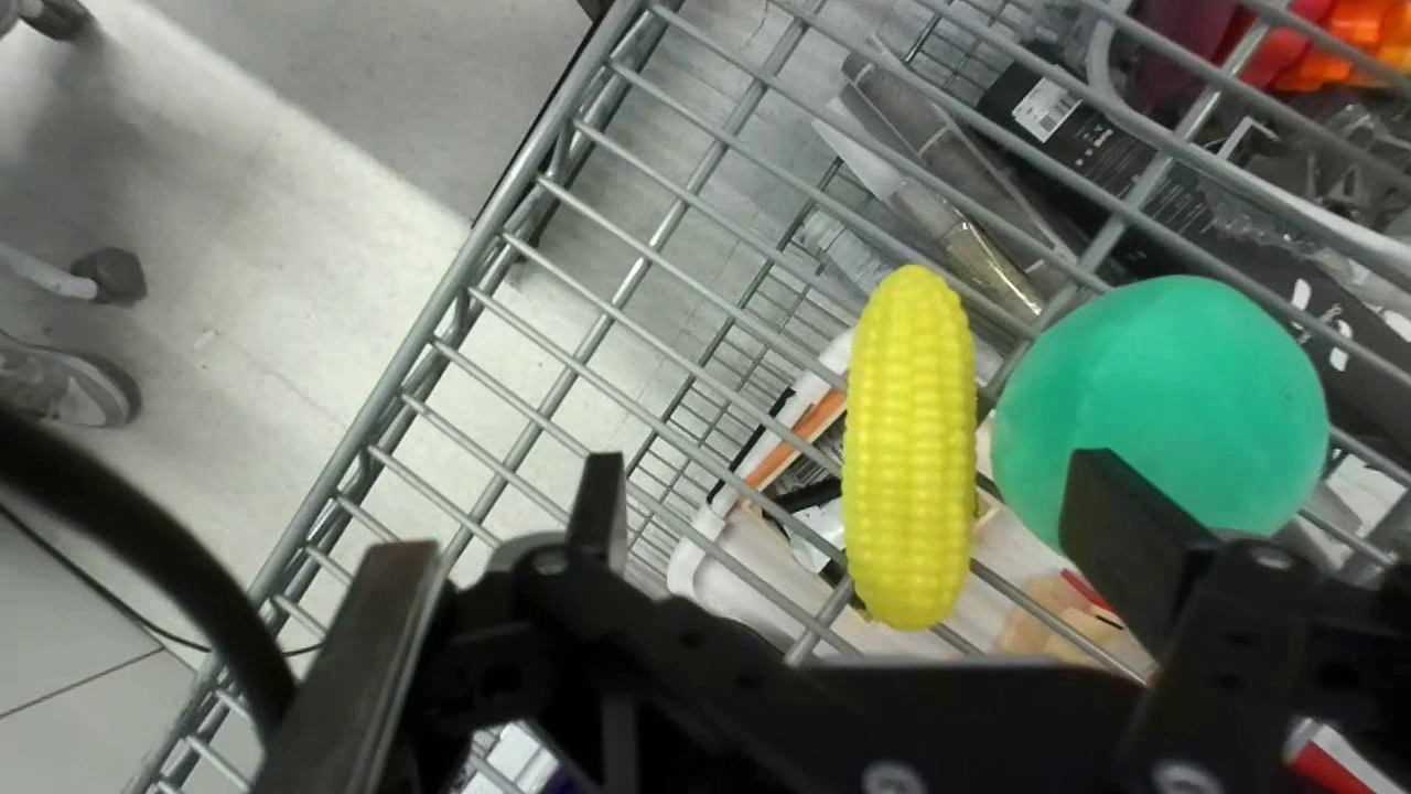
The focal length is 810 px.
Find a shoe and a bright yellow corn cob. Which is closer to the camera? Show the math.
Shoe: pixel (66, 387), depth ≈ 107.3 cm
Bright yellow corn cob: pixel (908, 437), depth ≈ 19.5 cm
Depths: 19.5 < 107.3
Answer: bright yellow corn cob
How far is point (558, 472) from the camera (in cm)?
102.3
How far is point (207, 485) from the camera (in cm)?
110.8
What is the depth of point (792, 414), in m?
0.64
